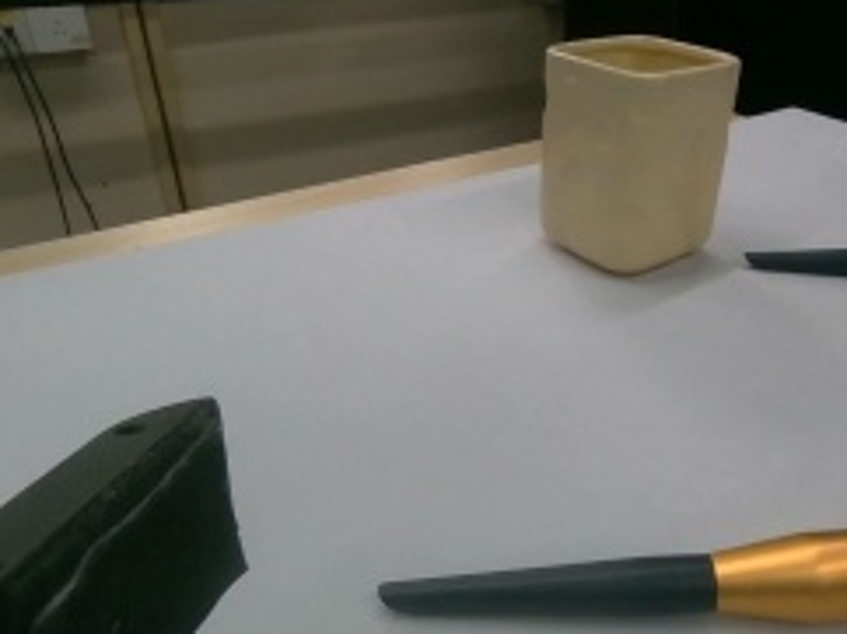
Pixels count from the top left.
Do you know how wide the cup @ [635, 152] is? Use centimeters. 9.5 centimeters
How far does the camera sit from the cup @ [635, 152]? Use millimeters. 373 millimeters
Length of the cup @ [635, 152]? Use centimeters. 13.7 centimeters
